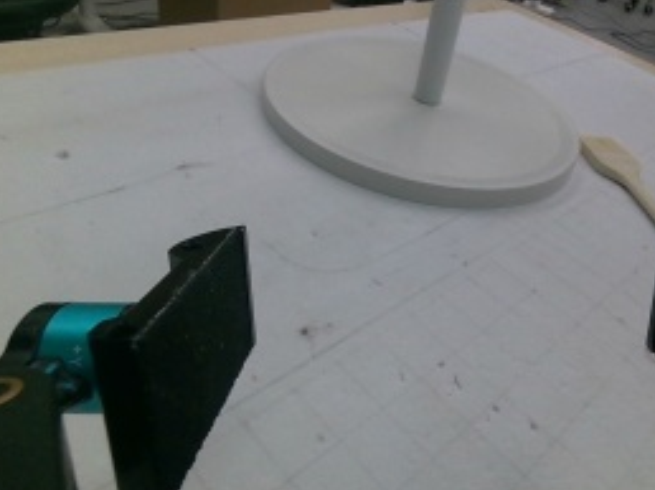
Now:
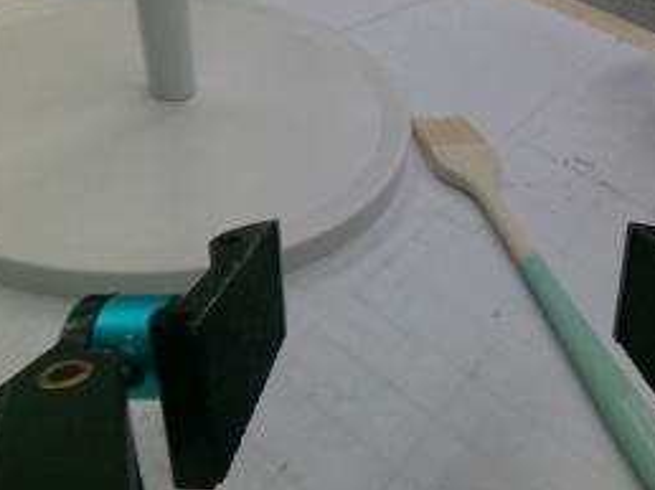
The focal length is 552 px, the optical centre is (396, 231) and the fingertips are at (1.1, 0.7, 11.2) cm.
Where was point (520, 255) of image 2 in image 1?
out of view
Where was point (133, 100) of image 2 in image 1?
[402, 101]
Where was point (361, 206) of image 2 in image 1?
[556, 175]
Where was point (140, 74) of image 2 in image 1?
[410, 85]
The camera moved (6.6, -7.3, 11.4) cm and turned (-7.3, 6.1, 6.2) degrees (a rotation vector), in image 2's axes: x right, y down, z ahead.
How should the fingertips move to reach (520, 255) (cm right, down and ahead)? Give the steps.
Same point in image 1: out of view, so can't triangulate
Estimated depth ≈ 21.4 cm
Right of the camera = (x − centre x) × depth ÷ focal length = (520 − 396) × 21.4 ÷ 552 = 4.8 cm
Down from the camera = (y − centre y) × depth ÷ focal length = (255 − 231) × 21.4 ÷ 552 = 0.9 cm
From the fingertips = (right, down, depth) − fingertips = (4.8, 0.9, 21.4) − (1.1, 0.7, 11.2) = (3.7, 0.2, 10.2) cm
Between the fingers? no
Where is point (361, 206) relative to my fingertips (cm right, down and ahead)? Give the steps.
Same point in image 1: (556, 175)
Lens distortion: small
Corrected for the turn = (556, 175) rotated by (7.3, -6.1, -6.2) degrees = (486, 91)
Parallax in x = 486 − 361 = 125 px
Pixels from centre = 486 − 396 = 90 px
Depth = (focal length × move right − pixels from centre × move ahead) ÷ parallax = (552 × 6.6 − 90 × 11.4) ÷ 125 = (3643.2 − 1026) ÷ 125 = 2617.2 ÷ 125 = 20.9 cm
Right of the camera = (x − centre x) × depth ÷ focal length = (361 − 396) × 20.9 ÷ 552 = -1.3 cm
Down from the camera = (y − centre y) × depth ÷ focal length = (206 − 231) × 20.9 ÷ 552 = -0.9 cm
From the fingertips = (right, down, depth) − fingertips = (-1.3, -0.9, 20.9) − (1.1, 0.7, 11.2) = (-2.4, -1.6, 9.7) cm
Between the fingers? no
